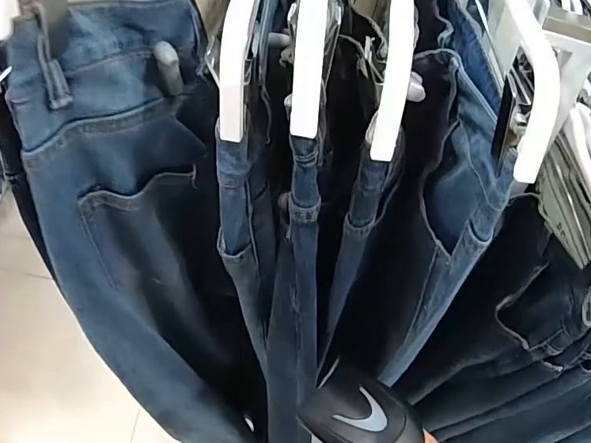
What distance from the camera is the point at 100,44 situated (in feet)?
0.796

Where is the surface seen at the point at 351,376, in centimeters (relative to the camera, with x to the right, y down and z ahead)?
(4.6, 12.5, 37.9)

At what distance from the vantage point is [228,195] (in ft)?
0.965

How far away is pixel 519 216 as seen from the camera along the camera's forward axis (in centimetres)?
54.7

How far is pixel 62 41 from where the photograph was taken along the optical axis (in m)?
0.221

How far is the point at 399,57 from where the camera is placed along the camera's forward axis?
0.231 m

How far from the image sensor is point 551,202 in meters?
0.451

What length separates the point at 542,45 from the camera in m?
0.219

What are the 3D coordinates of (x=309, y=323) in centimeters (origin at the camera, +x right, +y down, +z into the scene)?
(1.1, 8.3, 38.9)

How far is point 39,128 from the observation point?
0.230 m

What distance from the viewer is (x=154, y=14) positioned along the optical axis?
0.280m

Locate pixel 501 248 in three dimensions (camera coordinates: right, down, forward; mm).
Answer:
(253, 30, 558)
